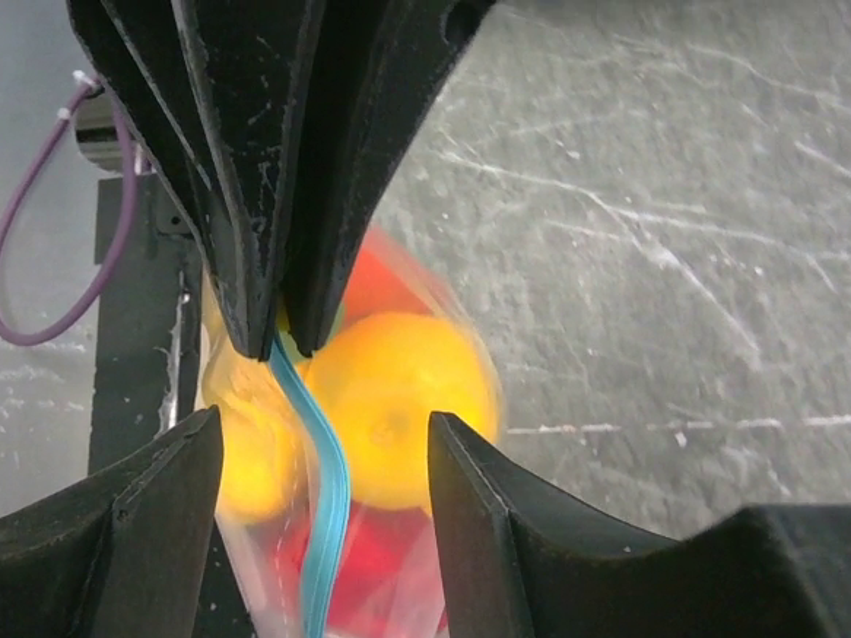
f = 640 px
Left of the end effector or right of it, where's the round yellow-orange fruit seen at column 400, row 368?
right

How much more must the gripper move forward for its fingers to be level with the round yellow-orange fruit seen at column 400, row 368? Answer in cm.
about 6 centimetres

